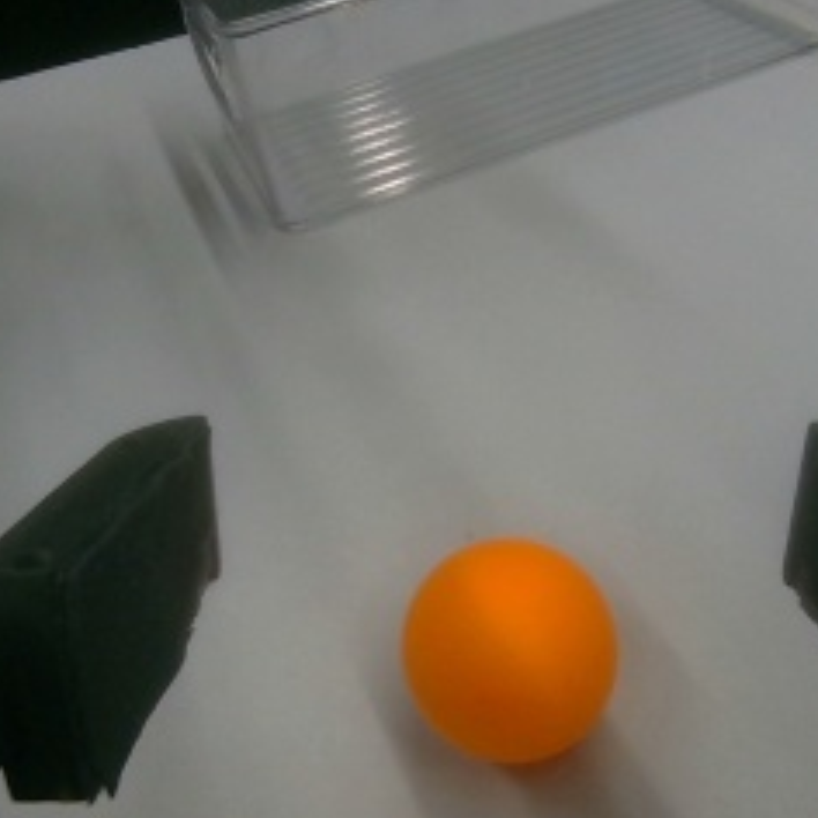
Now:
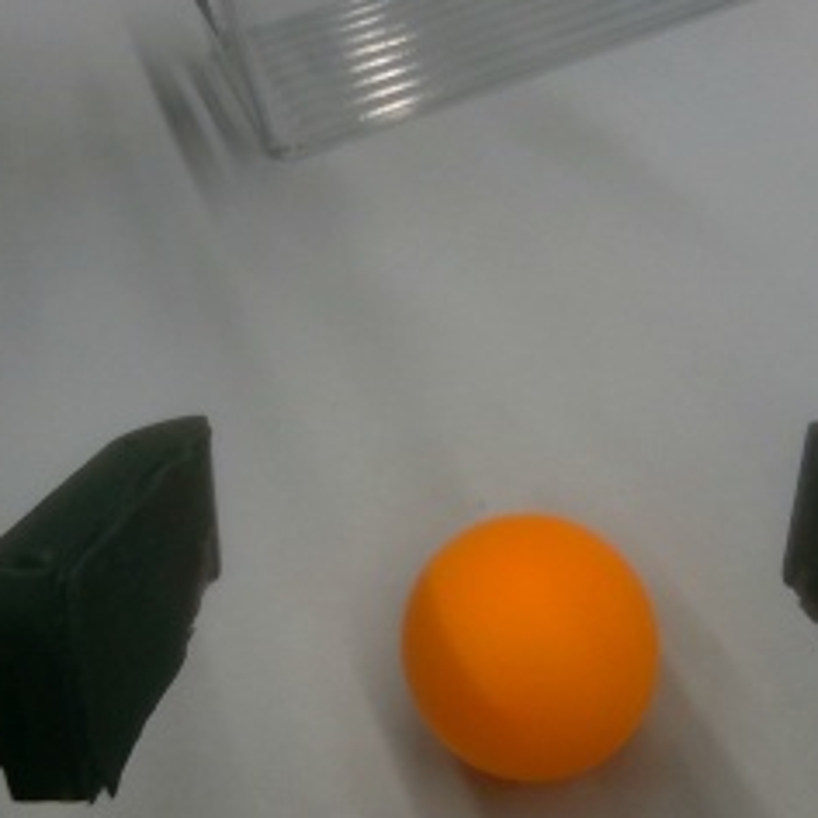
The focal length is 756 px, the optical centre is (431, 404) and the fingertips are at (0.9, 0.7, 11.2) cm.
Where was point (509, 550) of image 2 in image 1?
[492, 566]
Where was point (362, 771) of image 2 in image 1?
[365, 769]
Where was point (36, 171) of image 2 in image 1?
[68, 241]
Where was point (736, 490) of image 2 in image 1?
[704, 516]
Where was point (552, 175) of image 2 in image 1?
[533, 244]
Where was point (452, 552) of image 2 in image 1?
[444, 570]
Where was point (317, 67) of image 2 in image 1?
[321, 149]
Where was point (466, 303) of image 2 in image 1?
[455, 357]
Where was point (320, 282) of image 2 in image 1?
[325, 340]
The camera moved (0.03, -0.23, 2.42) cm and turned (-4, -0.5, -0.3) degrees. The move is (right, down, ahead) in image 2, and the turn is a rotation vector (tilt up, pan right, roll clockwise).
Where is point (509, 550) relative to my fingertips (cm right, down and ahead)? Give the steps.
Match in image 1: (492, 566)
Lens distortion: small
With the camera's turn undone = (492, 566) rotated by (4, 0.5, 0.3) degrees = (497, 512)
Disparity in y = 512 - 550 = -38 px
Pixels from centre = 512 - 404 = 108 px
Depth = (focal length * move down - pixels from centre * move ahead) / disparity = (756 * (-0.23) - 108 * 2.42) / (-38) = (-173.88 - 261.36) / (-38) = -435.24 / (-38) = 11.5 cm
Right of the camera = (x - centre x) * depth / focal length = (509 - 431) * 11.5 / 756 = 1.2 cm
Down from the camera = (y - centre y) * depth / focal length = (550 - 404) * 11.5 / 756 = 2.2 cm
From the fingertips = (right, down, depth) - fingertips = (1.2, 2.2, 11.5) - (0.9, 0.7, 11.2) = (0.3, 1.5, 0.3) cm
Between the fingers? maybe
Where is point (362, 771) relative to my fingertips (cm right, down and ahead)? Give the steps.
Match in image 1: (365, 769)
Lens distortion: small
With the camera's turn undone = (365, 769) rotated by (4, 0.5, 0.3) degrees = (372, 705)
Disparity in y = 705 - 771 = -66 px
Pixels from centre = 705 - 404 = 301 px
Depth = (focal length * move down - pixels from centre * move ahead) / disparity = (756 * (-0.23) - 301 * 2.42) / (-66) = (-173.88 - 728.42) / (-66) = -902.3 / (-66) = 13.7 cm
Right of the camera = (x - centre x) * depth / focal length = (362 - 431) * 13.7 / 756 = -1.3 cm
Down from the camera = (y - centre y) * depth / focal length = (771 - 404) * 13.7 / 756 = 6.7 cm
From the fingertips = (right, down, depth) - fingertips = (-1.3, 6.7, 13.7) - (0.9, 0.7, 11.2) = (-2.2, 6.0, 2.5) cm
Between the fingers? no
